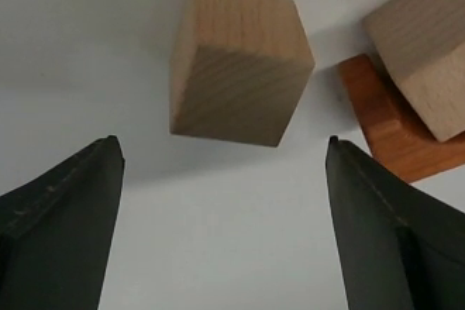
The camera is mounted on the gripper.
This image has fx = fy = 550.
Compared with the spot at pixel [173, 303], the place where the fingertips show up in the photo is higher.
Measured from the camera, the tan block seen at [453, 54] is 134 mm away.
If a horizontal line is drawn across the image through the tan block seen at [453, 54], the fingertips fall below it.
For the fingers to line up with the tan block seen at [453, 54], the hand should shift 57 mm right.
